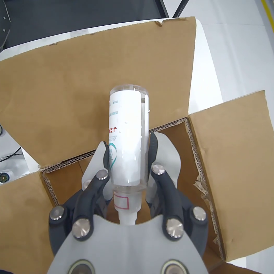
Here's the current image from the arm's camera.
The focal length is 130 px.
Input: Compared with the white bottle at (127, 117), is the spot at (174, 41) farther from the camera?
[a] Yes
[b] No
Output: [a] Yes
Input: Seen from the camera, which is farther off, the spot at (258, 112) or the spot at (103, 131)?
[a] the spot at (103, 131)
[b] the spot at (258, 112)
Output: [b] the spot at (258, 112)
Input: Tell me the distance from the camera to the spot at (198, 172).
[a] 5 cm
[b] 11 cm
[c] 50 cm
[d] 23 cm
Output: [d] 23 cm
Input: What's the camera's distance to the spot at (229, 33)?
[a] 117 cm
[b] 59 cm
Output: [a] 117 cm
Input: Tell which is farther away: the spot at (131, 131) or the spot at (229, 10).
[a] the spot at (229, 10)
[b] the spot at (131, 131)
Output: [a] the spot at (229, 10)
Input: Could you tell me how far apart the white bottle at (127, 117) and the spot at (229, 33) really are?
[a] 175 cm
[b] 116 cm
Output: [a] 175 cm
